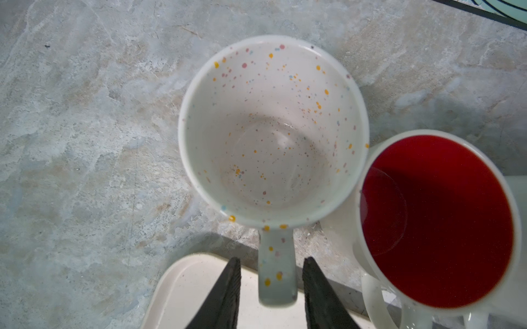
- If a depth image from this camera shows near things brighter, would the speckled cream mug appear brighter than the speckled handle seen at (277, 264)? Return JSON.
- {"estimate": "no"}
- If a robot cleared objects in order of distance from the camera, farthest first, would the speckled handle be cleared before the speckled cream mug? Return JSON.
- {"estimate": "no"}
